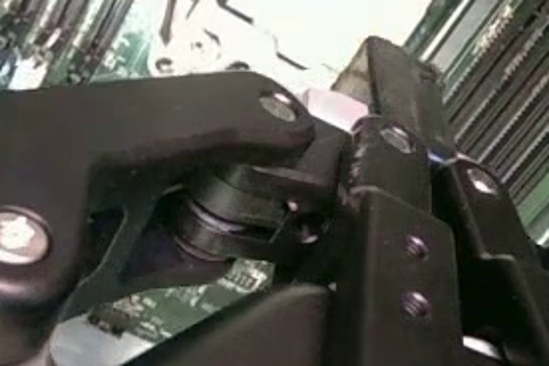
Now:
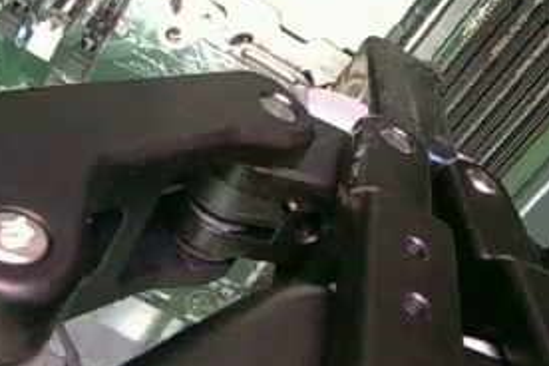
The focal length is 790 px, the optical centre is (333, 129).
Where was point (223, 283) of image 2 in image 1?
hidden
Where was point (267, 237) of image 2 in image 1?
on the gripper
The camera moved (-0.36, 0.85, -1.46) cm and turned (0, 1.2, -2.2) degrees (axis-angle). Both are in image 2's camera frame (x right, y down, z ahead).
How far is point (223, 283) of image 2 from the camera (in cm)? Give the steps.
In image 1: hidden, so can't triangulate
Depth ≈ 27.9 cm
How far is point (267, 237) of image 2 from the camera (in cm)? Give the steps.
In image 1: it moves with the camera, so can't triangulate
Depth ≈ 11.2 cm
